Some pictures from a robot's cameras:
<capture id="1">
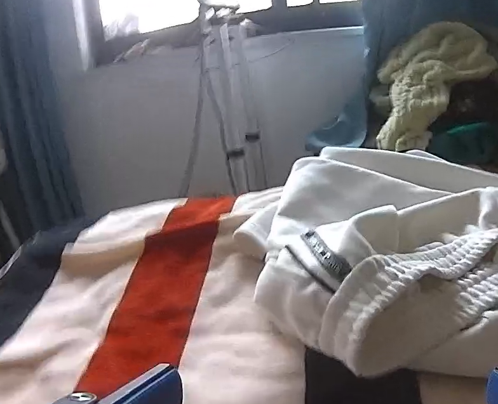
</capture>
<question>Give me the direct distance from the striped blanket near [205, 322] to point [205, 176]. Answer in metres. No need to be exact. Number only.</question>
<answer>1.3</answer>
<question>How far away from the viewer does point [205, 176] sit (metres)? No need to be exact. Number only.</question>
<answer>1.8</answer>
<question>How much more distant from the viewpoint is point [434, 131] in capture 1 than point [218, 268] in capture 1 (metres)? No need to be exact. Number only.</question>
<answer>0.7</answer>
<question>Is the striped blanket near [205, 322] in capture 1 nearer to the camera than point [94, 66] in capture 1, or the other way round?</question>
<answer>striped blanket near [205, 322] in capture 1</answer>
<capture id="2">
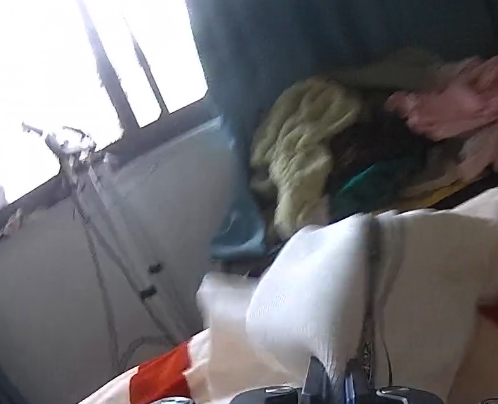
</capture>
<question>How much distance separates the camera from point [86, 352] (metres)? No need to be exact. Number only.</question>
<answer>1.6</answer>
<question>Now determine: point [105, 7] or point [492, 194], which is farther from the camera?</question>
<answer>point [105, 7]</answer>
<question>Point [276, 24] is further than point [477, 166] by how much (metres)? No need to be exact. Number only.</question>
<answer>0.4</answer>
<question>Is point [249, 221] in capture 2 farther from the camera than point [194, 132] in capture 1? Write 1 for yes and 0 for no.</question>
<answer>0</answer>
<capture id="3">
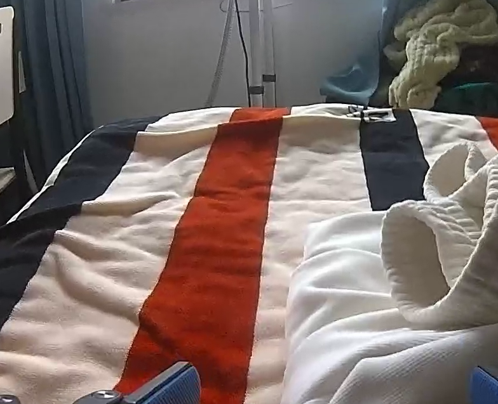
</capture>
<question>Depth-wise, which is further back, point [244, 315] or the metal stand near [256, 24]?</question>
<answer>metal stand near [256, 24]</answer>
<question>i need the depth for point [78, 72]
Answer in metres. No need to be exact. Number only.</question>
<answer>1.8</answer>
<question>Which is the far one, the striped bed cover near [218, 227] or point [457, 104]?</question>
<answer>point [457, 104]</answer>
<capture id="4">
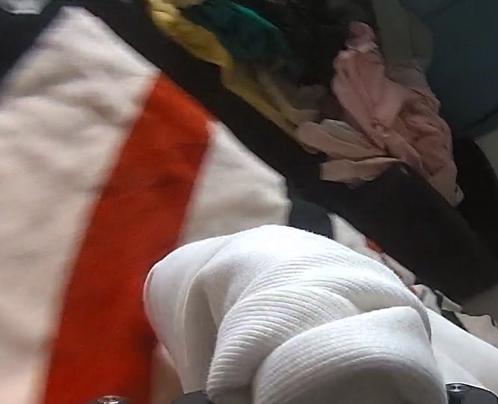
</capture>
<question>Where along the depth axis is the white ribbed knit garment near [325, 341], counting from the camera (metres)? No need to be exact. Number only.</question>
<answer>0.1</answer>
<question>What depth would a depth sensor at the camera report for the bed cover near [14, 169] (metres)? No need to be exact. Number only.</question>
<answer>0.3</answer>
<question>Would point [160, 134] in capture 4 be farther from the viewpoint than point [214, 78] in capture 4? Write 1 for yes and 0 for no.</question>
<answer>0</answer>
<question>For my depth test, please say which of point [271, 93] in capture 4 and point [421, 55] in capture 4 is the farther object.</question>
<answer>point [421, 55] in capture 4</answer>
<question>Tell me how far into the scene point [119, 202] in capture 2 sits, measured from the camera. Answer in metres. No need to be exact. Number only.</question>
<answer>1.6</answer>
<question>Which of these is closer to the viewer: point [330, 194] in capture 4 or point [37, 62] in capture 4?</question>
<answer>point [37, 62] in capture 4</answer>
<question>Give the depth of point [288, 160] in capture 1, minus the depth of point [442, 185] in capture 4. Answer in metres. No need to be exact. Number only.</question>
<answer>0.3</answer>
